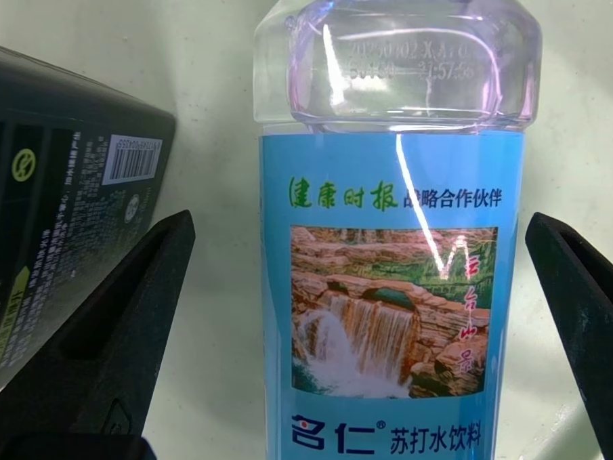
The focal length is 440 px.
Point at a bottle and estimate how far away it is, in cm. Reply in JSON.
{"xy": [396, 80], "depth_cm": 7.6}
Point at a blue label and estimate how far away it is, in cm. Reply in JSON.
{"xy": [390, 205], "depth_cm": 8.0}
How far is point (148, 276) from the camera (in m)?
0.09
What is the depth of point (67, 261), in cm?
9.0
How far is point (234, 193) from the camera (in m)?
0.14
